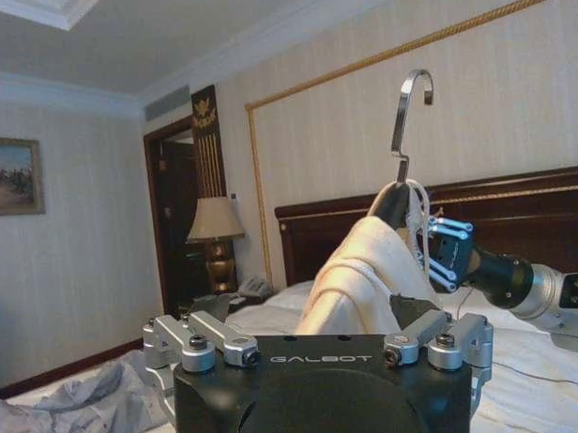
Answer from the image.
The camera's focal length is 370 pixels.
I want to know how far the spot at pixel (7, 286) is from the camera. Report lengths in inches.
111.7 inches
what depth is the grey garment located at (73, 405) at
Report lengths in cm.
99.9 centimeters
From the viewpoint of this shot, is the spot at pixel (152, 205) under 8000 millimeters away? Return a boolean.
true
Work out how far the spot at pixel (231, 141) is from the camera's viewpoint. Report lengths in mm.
2969 millimeters
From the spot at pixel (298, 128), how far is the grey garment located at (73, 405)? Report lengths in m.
2.017 meters
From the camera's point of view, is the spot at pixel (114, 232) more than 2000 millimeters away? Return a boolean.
true
